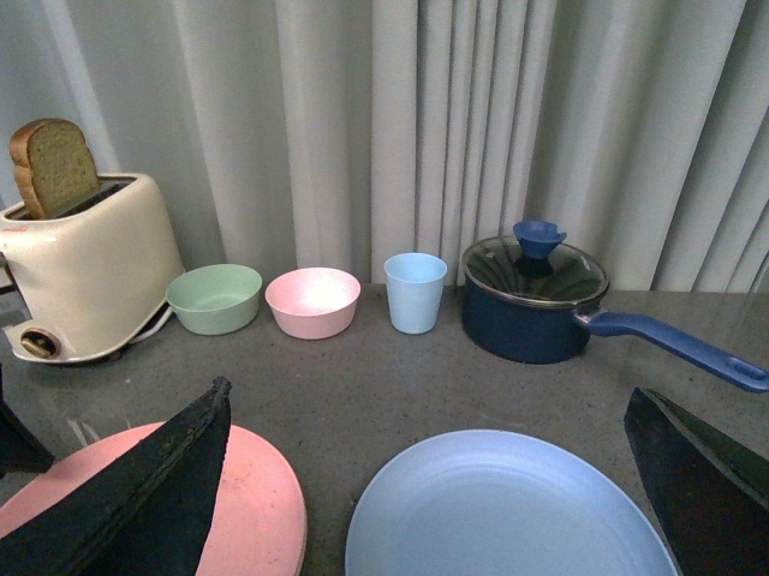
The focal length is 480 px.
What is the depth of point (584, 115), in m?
0.574
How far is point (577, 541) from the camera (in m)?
0.355
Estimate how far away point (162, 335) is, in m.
0.581
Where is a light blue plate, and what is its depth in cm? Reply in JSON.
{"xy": [471, 503], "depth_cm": 38.3}
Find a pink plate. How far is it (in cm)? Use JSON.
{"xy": [257, 537], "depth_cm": 34.8}
